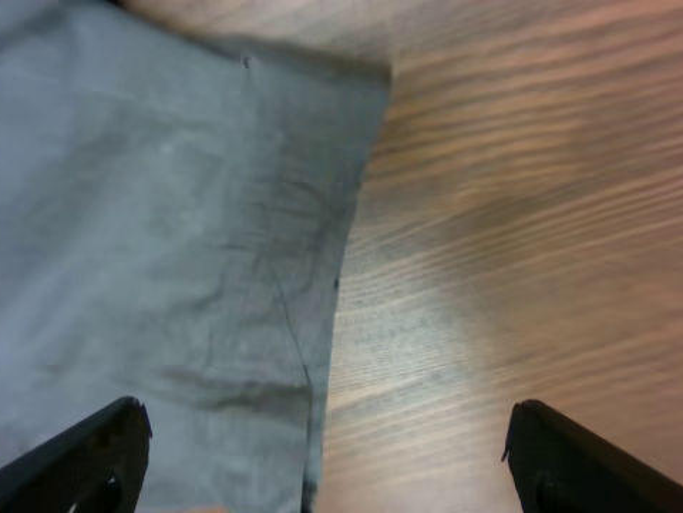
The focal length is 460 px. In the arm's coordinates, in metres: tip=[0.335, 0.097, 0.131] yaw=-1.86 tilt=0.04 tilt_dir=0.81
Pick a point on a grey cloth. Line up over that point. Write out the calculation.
Grey cloth: at (121, 163)
Spot straight below the gripper: (340, 211)
Gap right in the picture: about -0.106 m
Gap up in the picture: about 0.022 m
Picture right, in the arm's axes = (cos(yaw), sin(yaw)) = (cos(-1.86), sin(-1.86)) = (-0.285, -0.958)
Picture up, in the arm's axes = (-sin(yaw), cos(yaw)) = (0.958, -0.285)
Move = gap right * picture right + gap up * picture up = -0.106 * (-0.285, -0.958) + 0.022 * (0.958, -0.285) = (0.051, 0.095) m
New position = tip + move = (0.335, 0.097) + (0.051, 0.095) = (0.386, 0.192) m
Length of the move = sqrt(0.051^2 + 0.095^2) = 0.108 m
Lined up already (within 0.02 m)? 0.108 >= 0.02, so no
